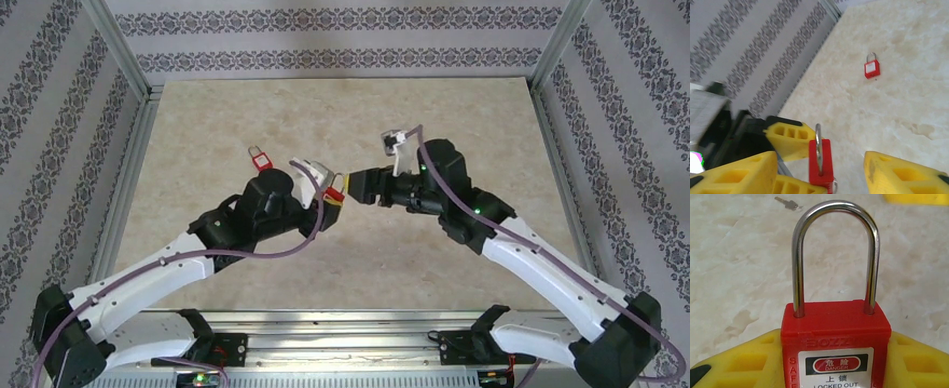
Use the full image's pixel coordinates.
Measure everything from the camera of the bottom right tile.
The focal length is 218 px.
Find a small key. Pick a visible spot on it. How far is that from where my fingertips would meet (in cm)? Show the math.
Where the fingertips would meet: pixel (834, 343), depth: about 9.4 cm
Small key: pixel (787, 203), depth: about 45.0 cm
Forward = object depth - fingertip depth = 45.0 - 9.4 = 35.6 cm
Right of the fingertips: about -9.3 cm
Down from the fingertips: about -16.2 cm
Distance = sqrt(forward^2 + right^2 + down^2) = sqrt(35.6^2 + (-9.3)^2 + (-16.2)^2) = 40.2 cm
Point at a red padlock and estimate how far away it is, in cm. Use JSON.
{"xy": [835, 338], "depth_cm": 7.5}
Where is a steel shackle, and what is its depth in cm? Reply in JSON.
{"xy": [835, 207], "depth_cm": 8.1}
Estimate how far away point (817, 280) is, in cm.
36.3
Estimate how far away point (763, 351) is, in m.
0.07
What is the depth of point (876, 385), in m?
0.08
